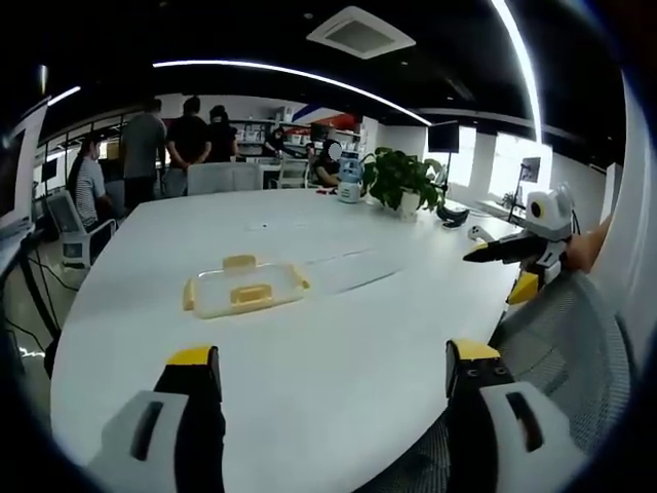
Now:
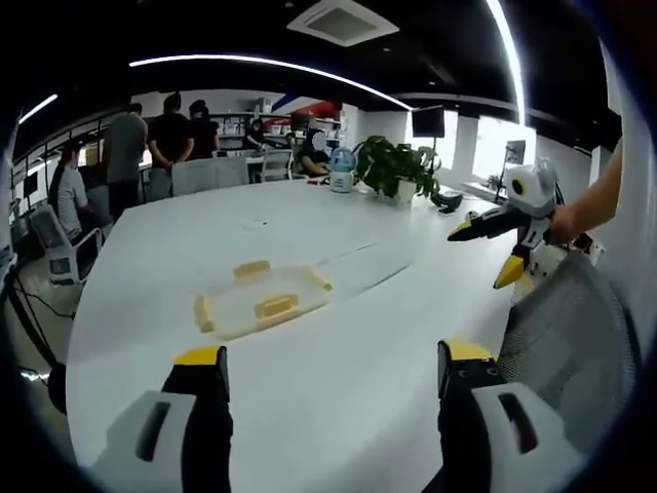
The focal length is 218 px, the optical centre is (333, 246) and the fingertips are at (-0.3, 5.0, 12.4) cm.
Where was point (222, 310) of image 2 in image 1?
[204, 293]
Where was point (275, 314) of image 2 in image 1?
[249, 301]
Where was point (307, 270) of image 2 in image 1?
[289, 268]
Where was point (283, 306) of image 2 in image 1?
[257, 295]
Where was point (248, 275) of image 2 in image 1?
[235, 267]
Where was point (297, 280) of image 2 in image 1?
[278, 275]
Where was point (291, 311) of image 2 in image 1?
[264, 301]
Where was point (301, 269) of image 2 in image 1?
[284, 266]
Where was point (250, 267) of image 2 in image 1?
[238, 260]
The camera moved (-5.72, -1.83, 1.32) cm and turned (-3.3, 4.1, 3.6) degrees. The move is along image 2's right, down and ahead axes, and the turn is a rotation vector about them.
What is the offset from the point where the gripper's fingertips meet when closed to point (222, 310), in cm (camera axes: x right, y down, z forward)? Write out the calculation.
Match in image 1: (204, 293)
Lens distortion: too large to triangulate
Depth: about 27.3 cm
Right of the camera: about -15.9 cm
Down from the camera: about 9.1 cm
From the fingertips = (right, down, depth) - fingertips = (-15.9, 9.1, 27.3) - (-0.3, 5.0, 12.4) = (-15.6, 4.1, 14.9) cm
Between the fingers? no
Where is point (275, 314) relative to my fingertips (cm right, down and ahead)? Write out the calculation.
Match in image 1: (249, 301)
Lens distortion: too large to triangulate
Depth: about 25.9 cm
Right of the camera: about -7.3 cm
Down from the camera: about 8.7 cm
From the fingertips = (right, down, depth) - fingertips = (-7.3, 8.7, 25.9) - (-0.3, 5.0, 12.4) = (-7.0, 3.7, 13.5) cm
Between the fingers? no
